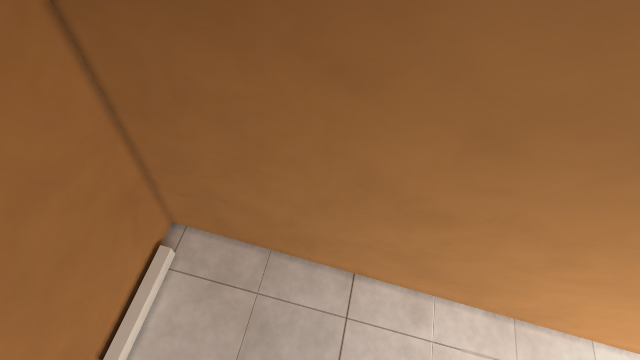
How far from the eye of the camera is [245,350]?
78.62 inches

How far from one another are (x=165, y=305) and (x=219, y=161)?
116.0 centimetres

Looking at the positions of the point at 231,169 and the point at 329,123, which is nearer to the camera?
the point at 329,123

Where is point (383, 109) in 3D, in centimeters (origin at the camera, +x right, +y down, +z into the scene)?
(18.1, -20.1, 95.4)

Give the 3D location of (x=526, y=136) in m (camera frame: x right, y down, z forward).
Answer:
(0.567, -0.120, 0.919)

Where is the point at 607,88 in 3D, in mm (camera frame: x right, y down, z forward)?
(642, -204, 746)

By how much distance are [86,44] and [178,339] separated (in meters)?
1.655

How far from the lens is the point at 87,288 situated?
58.28 inches

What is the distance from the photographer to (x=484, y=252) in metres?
1.589

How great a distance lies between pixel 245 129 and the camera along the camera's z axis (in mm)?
1187

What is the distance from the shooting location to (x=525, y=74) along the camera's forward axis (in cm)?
76.2

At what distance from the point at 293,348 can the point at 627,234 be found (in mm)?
1738

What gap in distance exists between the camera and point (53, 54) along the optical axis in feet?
3.129

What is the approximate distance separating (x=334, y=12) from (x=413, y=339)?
2116 mm

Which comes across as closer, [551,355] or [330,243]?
[330,243]

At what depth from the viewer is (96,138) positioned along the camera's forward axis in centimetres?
124.6

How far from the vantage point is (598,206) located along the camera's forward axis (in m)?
1.104

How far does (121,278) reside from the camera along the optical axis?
69.96 inches

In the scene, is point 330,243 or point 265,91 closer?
point 265,91

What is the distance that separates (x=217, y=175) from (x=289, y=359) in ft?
4.052

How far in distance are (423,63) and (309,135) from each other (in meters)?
0.456

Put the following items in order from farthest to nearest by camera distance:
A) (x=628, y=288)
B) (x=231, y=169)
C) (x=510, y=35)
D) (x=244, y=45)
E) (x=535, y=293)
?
(x=535, y=293) > (x=628, y=288) > (x=231, y=169) > (x=244, y=45) > (x=510, y=35)

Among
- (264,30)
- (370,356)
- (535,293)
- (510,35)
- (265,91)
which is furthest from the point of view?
(370,356)
